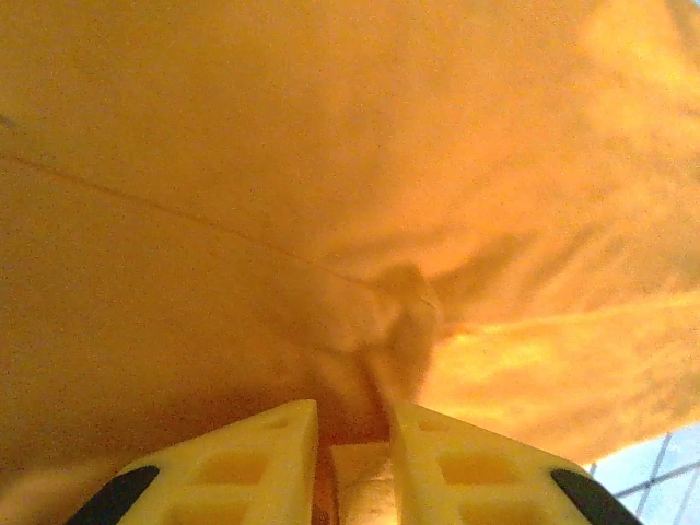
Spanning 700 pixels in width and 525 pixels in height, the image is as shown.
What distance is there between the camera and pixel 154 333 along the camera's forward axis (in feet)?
0.311

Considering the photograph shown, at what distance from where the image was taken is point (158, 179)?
8.6cm

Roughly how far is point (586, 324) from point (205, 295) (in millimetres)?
169

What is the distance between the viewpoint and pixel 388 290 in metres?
0.125

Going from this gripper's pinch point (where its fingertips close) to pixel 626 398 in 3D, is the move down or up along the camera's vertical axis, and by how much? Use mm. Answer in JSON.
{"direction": "down", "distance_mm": 41}

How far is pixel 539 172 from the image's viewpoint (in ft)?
0.481

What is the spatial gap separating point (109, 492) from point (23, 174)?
5.6 centimetres

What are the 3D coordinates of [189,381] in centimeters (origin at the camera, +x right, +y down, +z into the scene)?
(-3.7, 2.7, 10.2)

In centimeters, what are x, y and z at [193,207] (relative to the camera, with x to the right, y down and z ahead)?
(-3.3, -1.2, 9.1)

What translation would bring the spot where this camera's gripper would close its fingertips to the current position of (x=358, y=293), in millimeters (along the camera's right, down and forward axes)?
(1, -26, 27)

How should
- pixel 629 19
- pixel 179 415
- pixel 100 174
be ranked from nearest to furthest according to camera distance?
pixel 100 174, pixel 179 415, pixel 629 19

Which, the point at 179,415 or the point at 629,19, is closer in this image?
the point at 179,415

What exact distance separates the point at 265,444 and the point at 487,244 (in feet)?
0.329

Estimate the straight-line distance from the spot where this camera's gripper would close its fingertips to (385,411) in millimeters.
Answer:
40

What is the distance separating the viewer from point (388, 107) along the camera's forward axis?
0.109m

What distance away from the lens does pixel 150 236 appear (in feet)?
0.291

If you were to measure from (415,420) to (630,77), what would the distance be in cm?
15.5

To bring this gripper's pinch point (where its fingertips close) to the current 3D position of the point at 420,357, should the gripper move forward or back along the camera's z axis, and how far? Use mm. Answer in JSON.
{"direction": "forward", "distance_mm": 41}

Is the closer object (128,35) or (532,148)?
(128,35)

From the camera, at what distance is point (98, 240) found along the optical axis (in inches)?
3.31

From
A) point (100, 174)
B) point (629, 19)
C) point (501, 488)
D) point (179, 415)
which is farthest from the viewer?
point (629, 19)

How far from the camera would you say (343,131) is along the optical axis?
0.105m

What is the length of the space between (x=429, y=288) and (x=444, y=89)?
0.057 m

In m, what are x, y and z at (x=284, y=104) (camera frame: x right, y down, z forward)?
(-0.014, -0.036, 0.095)

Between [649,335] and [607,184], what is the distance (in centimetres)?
11.0

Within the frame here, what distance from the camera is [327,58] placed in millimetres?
97

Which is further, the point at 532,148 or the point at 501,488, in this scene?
the point at 532,148
